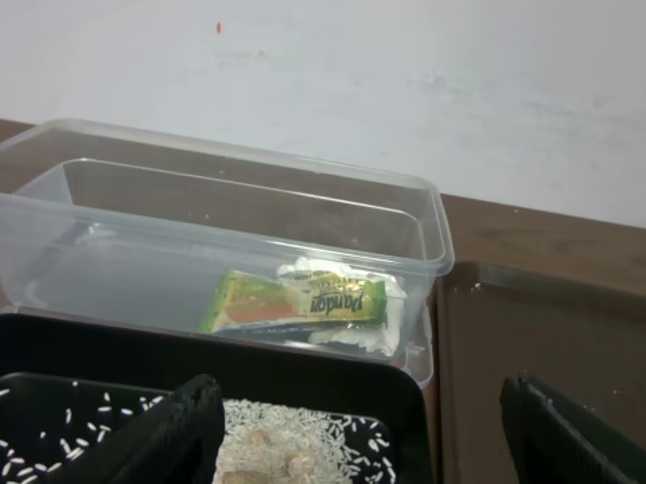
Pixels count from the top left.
Operator: How far is the black tray seen at (20,354) displaced sideways from the gripper fingers?
Robot: 207 millimetres left
Operator: How far forward along the tool axis does the black tray seen at (20,354) sit relative to the gripper's fingertips?
Robot: approx. 136 millimetres
